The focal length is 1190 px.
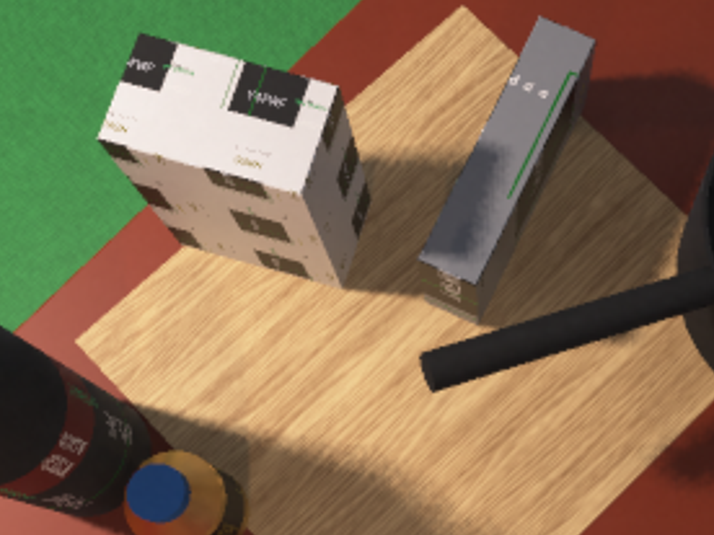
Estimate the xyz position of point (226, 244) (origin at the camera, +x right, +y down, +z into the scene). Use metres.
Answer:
(-0.079, -0.014, 0.750)

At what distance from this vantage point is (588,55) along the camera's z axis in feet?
2.303

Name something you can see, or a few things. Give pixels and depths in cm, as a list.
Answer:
- box [241, 158]: 61.8 cm
- bottle [184, 505]: 63.4 cm

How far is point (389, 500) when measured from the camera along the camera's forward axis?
2.378 feet

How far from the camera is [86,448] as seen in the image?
0.642 m

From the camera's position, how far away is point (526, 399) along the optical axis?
73.4 centimetres

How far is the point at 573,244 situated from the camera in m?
0.761

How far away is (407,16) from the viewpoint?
82.2 cm

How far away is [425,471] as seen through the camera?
0.728 m

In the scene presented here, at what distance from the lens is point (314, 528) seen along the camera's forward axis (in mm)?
725
